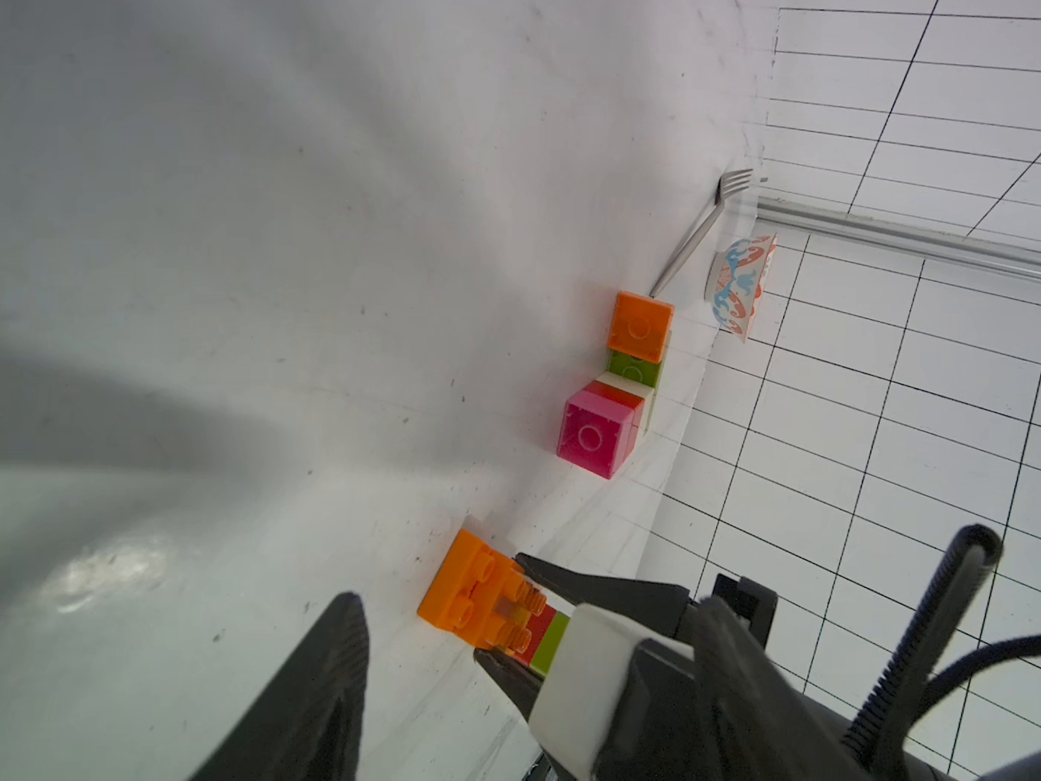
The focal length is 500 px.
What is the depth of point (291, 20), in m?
0.084
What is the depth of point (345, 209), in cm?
10.5
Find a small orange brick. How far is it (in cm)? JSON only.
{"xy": [643, 317], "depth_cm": 28.9}
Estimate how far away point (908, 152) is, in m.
0.636
